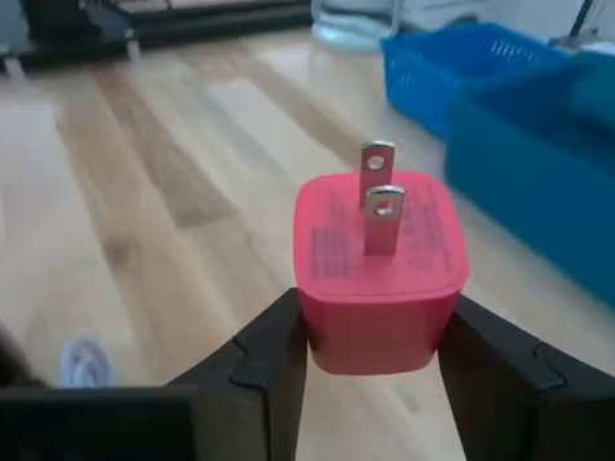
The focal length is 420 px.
The distance separating the pink-red cube at pixel <376, 272> and pixel <419, 304> is roughly 0.01 m.
In the real scene, pixel <524, 170> and pixel <13, 354> are separated by 0.28 m, point to point.
Pixel <23, 393> and pixel <228, 104> are 0.37 m apart.
